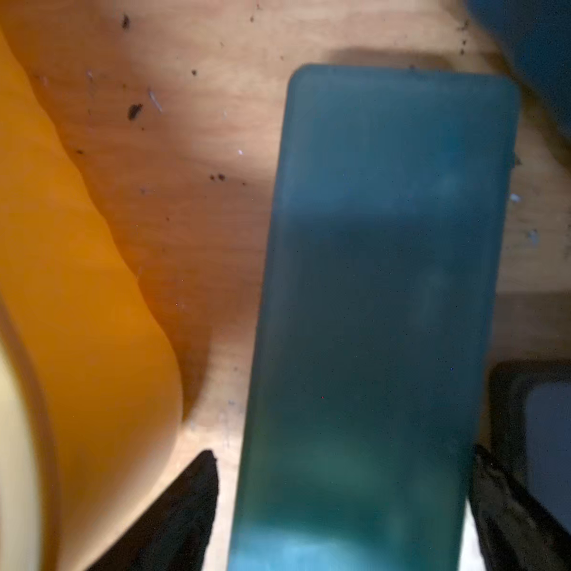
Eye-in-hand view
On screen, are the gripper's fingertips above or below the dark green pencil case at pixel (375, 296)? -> In the picture, the gripper's fingertips are below the dark green pencil case at pixel (375, 296).
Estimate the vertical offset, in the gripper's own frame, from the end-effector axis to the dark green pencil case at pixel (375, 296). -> Estimate: 4.5 centimeters up.
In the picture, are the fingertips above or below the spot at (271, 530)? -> The fingertips appear above the spot at (271, 530) in the picture.
